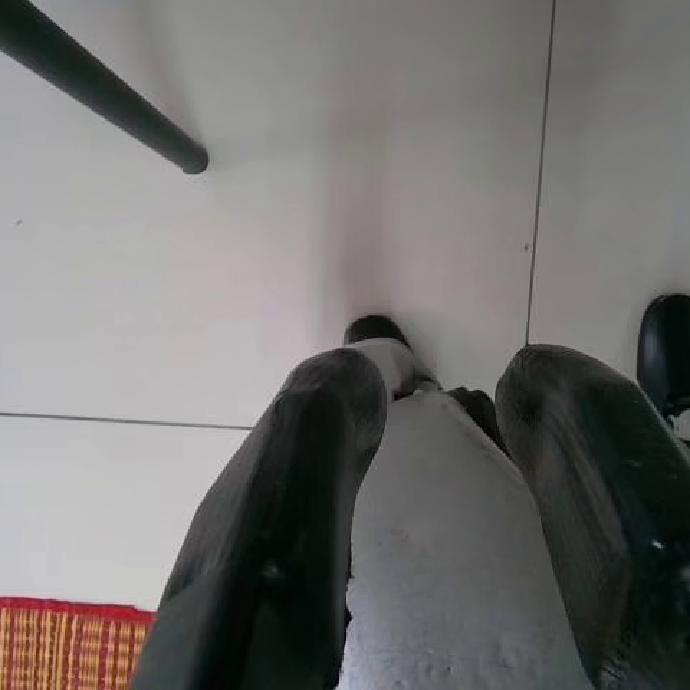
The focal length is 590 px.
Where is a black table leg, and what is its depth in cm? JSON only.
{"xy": [66, 75], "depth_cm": 36.9}
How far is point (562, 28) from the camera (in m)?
0.63
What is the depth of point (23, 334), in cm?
65.9
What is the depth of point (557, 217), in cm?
64.2
